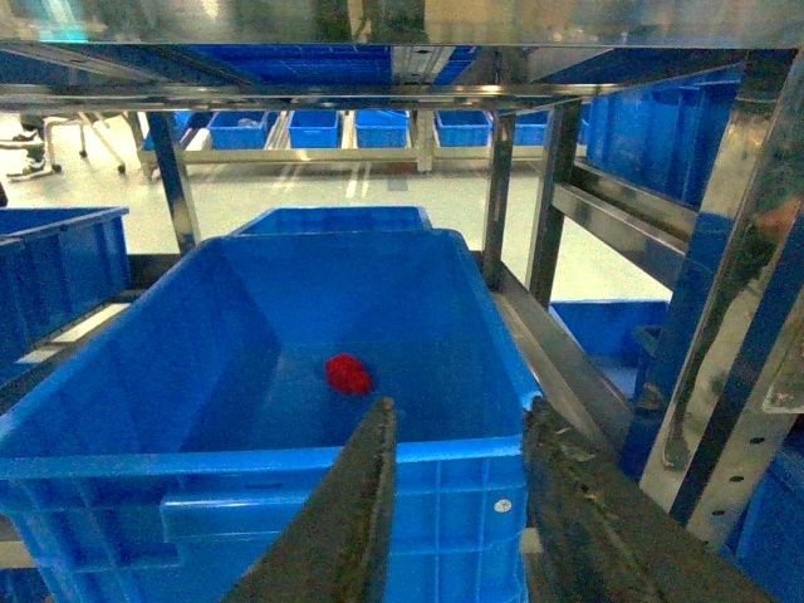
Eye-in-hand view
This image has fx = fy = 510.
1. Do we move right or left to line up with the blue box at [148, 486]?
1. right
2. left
2
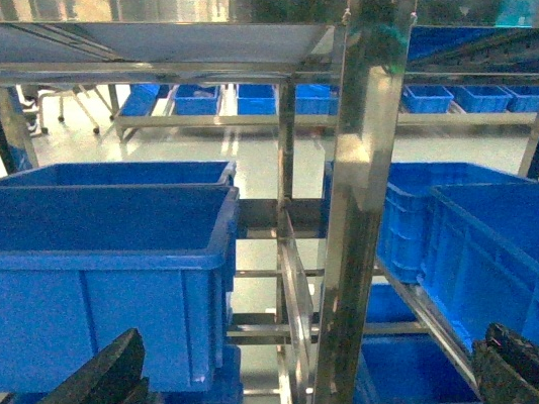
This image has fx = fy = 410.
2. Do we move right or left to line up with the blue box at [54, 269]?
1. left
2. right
1
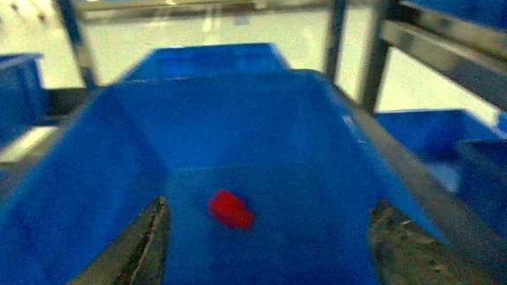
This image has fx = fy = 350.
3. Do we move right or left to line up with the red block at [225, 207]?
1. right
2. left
2
